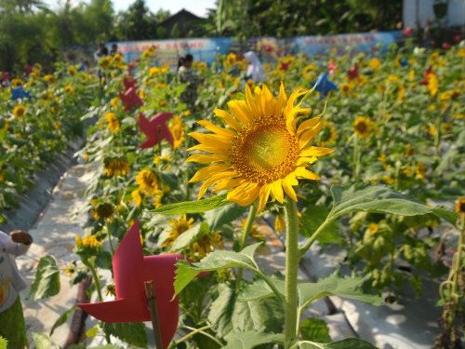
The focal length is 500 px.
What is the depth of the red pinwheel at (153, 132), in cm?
210.7
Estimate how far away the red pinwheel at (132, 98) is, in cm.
360.0
